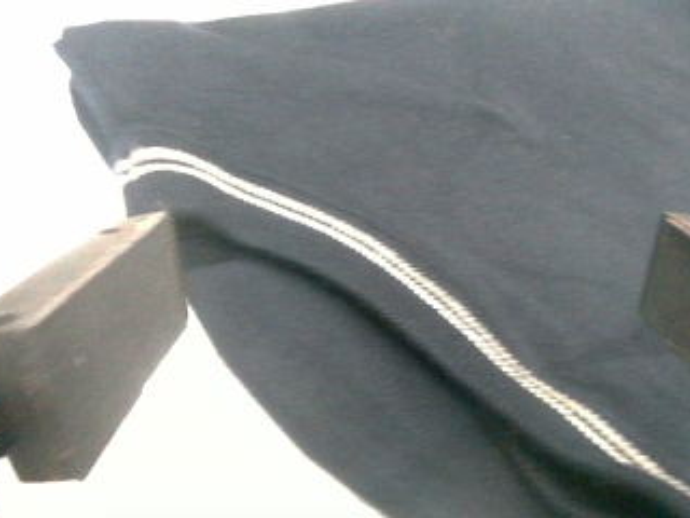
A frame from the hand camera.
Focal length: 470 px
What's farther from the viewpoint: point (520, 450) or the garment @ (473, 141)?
I think the garment @ (473, 141).

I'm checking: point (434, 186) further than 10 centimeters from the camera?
yep

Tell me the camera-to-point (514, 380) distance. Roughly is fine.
I'd say 12 centimeters.

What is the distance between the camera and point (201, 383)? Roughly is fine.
Roughly 14 centimeters from the viewpoint.

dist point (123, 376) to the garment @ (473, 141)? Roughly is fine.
About 18 centimeters, straight-line.

